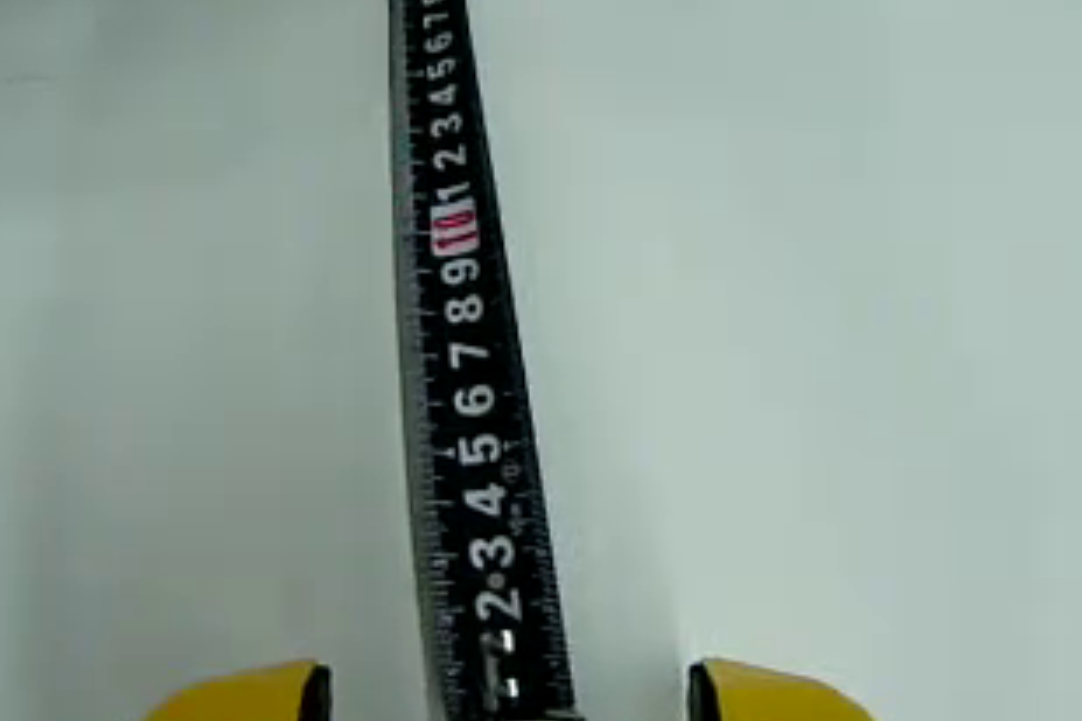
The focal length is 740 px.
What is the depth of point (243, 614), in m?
0.14
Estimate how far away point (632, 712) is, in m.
0.13
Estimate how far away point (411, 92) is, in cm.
18.0
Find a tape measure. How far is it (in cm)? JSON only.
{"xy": [470, 421], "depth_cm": 14.3}
